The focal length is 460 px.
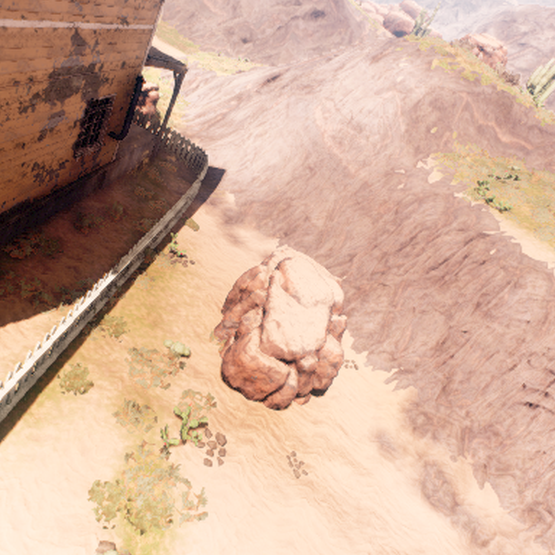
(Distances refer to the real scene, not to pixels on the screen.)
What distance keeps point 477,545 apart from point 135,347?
8.39 metres

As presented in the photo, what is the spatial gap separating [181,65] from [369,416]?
13.0 m

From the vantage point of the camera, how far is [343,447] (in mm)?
10441

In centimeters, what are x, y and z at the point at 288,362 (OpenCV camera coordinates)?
(20, 187, 1026)

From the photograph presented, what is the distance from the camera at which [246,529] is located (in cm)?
774

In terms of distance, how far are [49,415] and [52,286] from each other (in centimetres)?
340

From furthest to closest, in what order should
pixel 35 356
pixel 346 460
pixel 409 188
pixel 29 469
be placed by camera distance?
pixel 409 188 > pixel 346 460 > pixel 35 356 > pixel 29 469

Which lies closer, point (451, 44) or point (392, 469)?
point (392, 469)

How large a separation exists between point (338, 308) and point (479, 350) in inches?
162

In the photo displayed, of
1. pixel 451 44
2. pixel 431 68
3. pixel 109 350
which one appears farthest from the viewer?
pixel 451 44

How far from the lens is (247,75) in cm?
2619

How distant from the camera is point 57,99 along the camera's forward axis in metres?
9.15

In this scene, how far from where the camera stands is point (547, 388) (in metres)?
12.1

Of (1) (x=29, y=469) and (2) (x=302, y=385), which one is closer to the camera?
(1) (x=29, y=469)

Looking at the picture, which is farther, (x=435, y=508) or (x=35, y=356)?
(x=435, y=508)

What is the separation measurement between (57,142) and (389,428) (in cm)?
1042

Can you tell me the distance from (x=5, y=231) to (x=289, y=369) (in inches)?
278

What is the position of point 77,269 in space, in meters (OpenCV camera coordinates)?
(-4.85, -0.19, 10.81)

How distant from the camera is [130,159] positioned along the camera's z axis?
612 inches

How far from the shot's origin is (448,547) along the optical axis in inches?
381

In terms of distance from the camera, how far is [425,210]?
1558cm

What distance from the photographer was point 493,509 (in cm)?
1103

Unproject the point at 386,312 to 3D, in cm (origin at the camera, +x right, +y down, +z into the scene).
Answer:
(320, 106, 1408)
